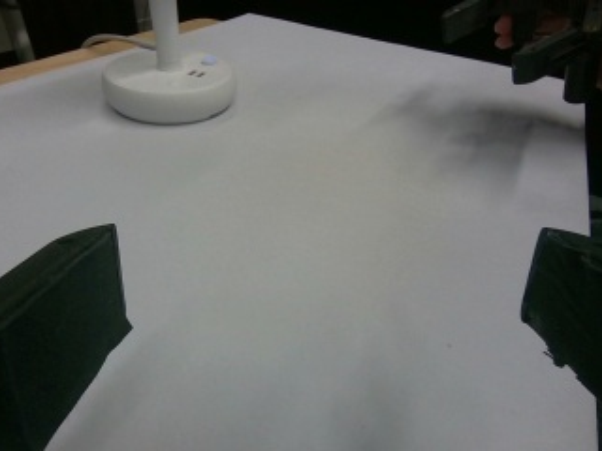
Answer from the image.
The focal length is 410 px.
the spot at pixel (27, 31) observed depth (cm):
153.0
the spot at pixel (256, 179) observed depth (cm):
28.8
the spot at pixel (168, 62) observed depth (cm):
35.2
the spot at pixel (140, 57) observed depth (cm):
38.2
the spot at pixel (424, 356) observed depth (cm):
18.6
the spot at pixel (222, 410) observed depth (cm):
15.8
